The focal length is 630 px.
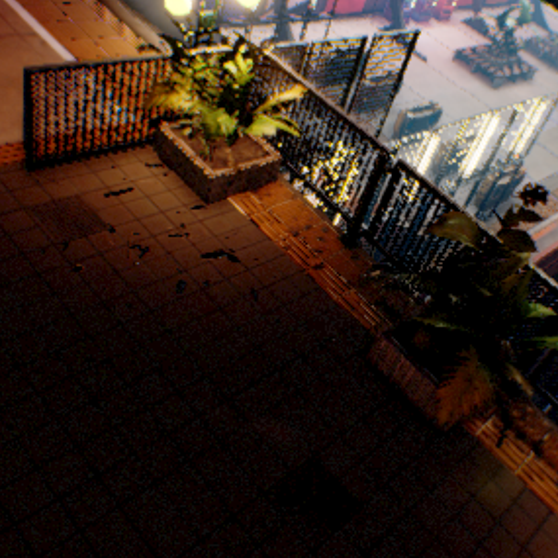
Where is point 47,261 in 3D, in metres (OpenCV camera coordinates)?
(-2.09, -0.18, 6.28)

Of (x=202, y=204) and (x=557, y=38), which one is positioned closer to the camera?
(x=202, y=204)

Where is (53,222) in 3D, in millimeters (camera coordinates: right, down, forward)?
(-2163, -581, 6649)

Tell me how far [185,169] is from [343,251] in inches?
79.8

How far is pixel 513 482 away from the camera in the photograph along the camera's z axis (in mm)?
5588

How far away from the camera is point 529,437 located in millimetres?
5980

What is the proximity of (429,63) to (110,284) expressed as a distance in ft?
83.8

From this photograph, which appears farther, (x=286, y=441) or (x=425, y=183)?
(x=425, y=183)

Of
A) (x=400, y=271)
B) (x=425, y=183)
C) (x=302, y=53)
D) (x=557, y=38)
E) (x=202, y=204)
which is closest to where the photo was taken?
(x=400, y=271)

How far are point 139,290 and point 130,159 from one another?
208cm

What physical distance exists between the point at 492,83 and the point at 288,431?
1071 inches

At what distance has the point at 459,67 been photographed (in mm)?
28687

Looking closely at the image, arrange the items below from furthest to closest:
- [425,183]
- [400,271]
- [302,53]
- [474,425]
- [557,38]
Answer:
1. [557,38]
2. [302,53]
3. [425,183]
4. [474,425]
5. [400,271]

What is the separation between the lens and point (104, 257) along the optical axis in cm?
646

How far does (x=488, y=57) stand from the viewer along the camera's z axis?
2817 centimetres

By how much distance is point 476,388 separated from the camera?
514 centimetres

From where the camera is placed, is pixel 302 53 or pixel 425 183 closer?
pixel 425 183

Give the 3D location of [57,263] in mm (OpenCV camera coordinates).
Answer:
(-2005, -163, 6283)

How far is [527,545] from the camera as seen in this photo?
5176 mm

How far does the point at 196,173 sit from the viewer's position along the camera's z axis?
7.20 meters

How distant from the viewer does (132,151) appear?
7.75 metres

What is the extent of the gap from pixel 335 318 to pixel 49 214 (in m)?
3.05

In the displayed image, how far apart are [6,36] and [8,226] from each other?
3.73m
